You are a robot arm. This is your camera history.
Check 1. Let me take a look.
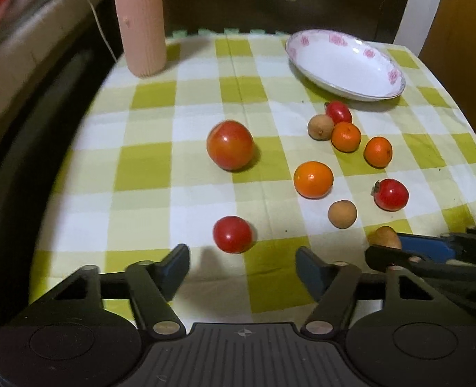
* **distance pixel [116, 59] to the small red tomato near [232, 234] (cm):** 35
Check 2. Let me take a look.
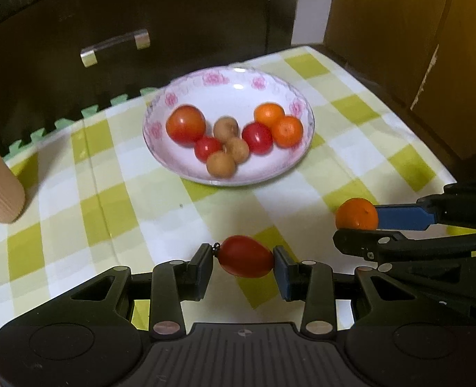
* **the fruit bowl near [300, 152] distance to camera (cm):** 24
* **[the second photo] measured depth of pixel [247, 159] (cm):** 26
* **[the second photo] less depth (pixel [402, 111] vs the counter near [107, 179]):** counter near [107, 179]
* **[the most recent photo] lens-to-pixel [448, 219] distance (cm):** 13
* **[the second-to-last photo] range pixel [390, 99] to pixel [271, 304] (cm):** 33
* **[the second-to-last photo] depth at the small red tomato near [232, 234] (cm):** 18
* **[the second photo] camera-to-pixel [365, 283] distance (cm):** 8
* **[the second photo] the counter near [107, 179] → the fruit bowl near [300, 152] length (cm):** 20
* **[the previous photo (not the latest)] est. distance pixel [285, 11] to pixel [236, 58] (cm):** 15
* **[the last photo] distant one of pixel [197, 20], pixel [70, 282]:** pixel [197, 20]
